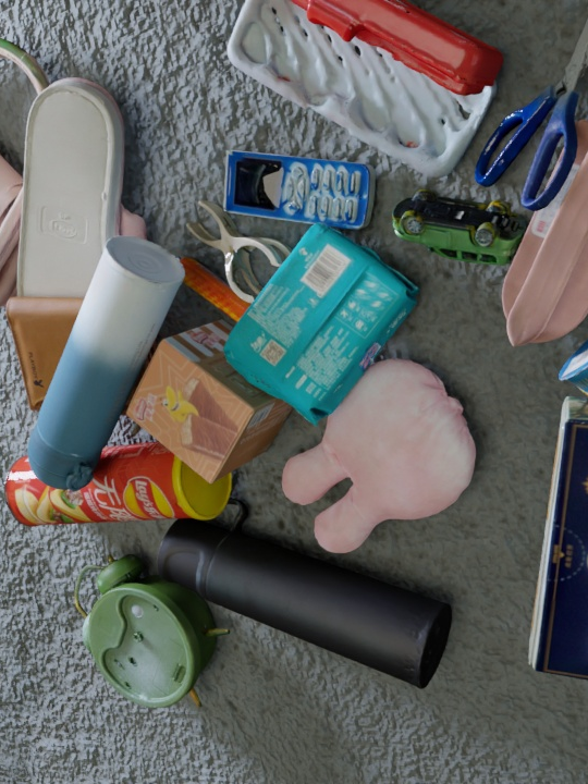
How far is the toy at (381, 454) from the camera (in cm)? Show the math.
Edges: (289, 500), (447, 391)
Real size across the line of sight ≈ 14.7 cm
Apparent size = √((447 − 289)² + (500 − 391)²) = 192 px
Focal length ≈ 1000 px
Distance = focal length × real size ÷ apparent size = 1000 × 14.7 ÷ 192 = 76.6 cm
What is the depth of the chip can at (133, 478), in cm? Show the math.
Edges: (4, 486), (233, 479)
Real size across the line of sight ≈ 20.4 cm
Apparent size = √((233 − 4)² + (486 − 479)²) = 229 px
Distance = focal length × real size ÷ apparent size = 1000 × 20.4 ÷ 229 = 89.1 cm
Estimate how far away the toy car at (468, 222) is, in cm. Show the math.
Edges: (391, 217), (523, 237)
Real size across the line of sight ≈ 9.3 cm
Apparent size = √((523 − 391)² + (237 − 217)²) = 134 px
Distance = focal length × real size ÷ apparent size = 1000 × 9.3 ÷ 134 = 69.4 cm
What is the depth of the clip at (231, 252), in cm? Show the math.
Edges: (196, 202), (279, 266)
Real size across the line of sight ≈ 8.3 cm
Apparent size = √((279 − 196)² + (266 − 202)²) = 105 px
Distance = focal length × real size ÷ apparent size = 1000 × 8.3 ÷ 105 = 79.0 cm
